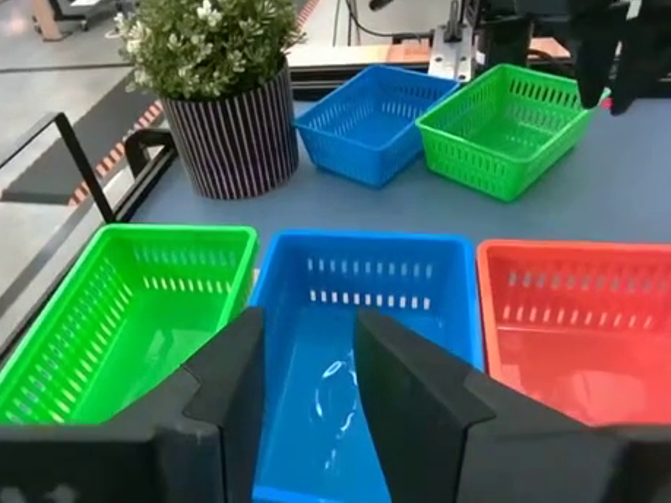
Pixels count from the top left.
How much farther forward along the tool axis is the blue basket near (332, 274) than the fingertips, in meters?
Approximately 0.175 meters.
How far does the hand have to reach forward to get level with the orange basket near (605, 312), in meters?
That'd be 0.137 meters.
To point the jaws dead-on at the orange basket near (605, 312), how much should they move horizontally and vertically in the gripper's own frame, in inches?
The gripper should go 7.0 inches right and 2.7 inches down.
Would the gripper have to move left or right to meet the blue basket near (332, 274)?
For the blue basket near (332, 274), it's right.
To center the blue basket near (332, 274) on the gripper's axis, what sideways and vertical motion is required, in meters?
The alignment correction needed for the blue basket near (332, 274) in the gripper's own frame is 0.030 meters right and 0.063 meters down.
